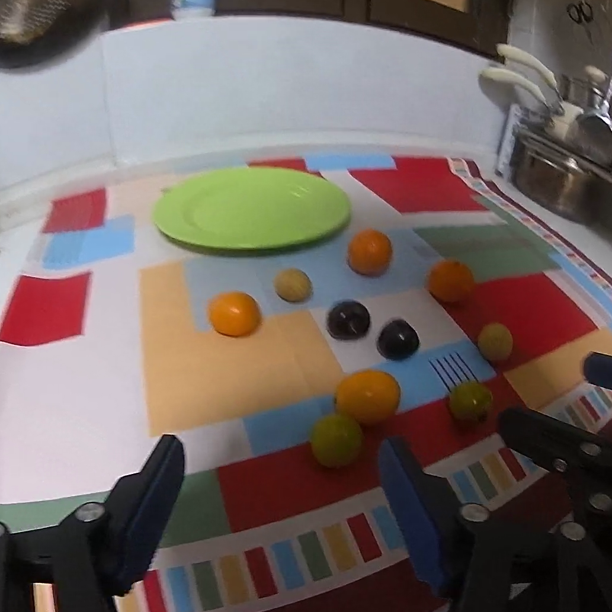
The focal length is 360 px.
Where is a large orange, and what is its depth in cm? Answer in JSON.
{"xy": [451, 284], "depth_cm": 27.2}
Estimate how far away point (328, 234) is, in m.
0.362
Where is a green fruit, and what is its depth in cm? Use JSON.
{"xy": [336, 433], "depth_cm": 18.0}
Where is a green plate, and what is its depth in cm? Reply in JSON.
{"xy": [237, 208], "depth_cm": 39.4}
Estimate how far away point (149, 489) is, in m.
0.084
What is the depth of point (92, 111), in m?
0.367
